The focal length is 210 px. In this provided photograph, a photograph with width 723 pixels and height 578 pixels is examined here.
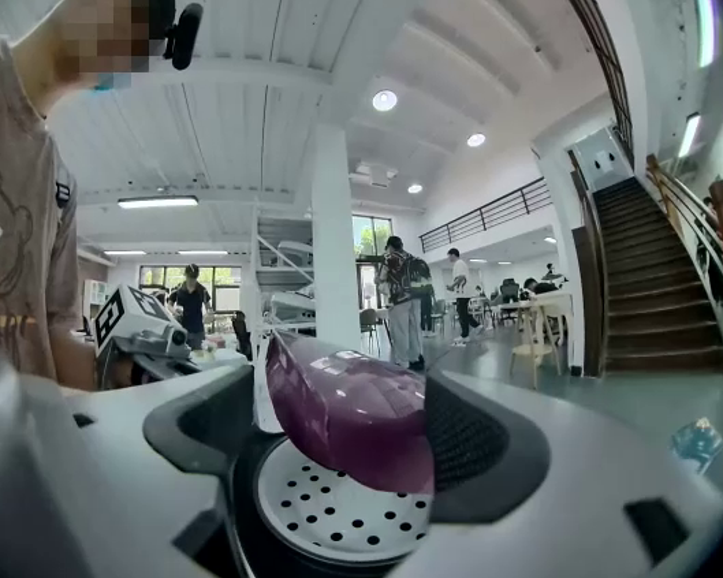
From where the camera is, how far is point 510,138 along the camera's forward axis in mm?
4730

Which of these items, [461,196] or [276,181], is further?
[461,196]

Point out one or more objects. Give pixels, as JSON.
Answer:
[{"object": "lid", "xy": [351, 416]}]

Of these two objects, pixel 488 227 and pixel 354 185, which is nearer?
pixel 488 227

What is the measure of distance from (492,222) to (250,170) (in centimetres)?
671.5

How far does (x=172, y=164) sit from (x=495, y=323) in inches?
278.91

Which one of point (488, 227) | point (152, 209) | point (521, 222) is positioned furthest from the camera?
point (488, 227)

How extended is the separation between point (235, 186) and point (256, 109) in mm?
1424

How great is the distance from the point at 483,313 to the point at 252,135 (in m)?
5.75

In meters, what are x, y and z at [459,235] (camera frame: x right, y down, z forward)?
(3.517, -1.829, 6.912)

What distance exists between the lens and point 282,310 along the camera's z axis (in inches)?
57.76

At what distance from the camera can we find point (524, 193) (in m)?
4.84

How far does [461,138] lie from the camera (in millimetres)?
5747

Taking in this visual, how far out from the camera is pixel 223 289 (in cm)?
592.7

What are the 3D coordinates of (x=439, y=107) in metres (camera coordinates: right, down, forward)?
(2.353, -5.028, 4.462)

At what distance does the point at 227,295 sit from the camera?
5966mm

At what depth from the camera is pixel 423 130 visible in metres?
5.35

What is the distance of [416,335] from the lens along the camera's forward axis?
267.6cm
